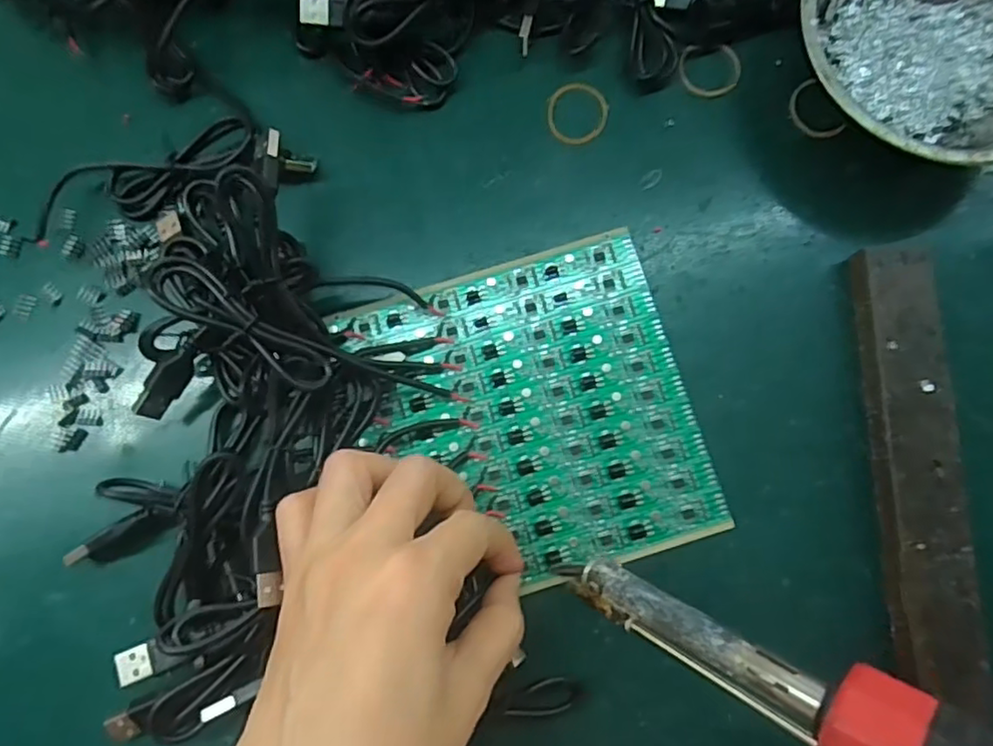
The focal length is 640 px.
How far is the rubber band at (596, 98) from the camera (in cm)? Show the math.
Opposite edges: (577, 82), (577, 146)
True span ≈ 3.1 cm
Span in pixels = 146 − 82 = 64 px
Depth = focal length × true span ÷ span in pixels = 640 × 3.1 ÷ 64 = 31.0 cm
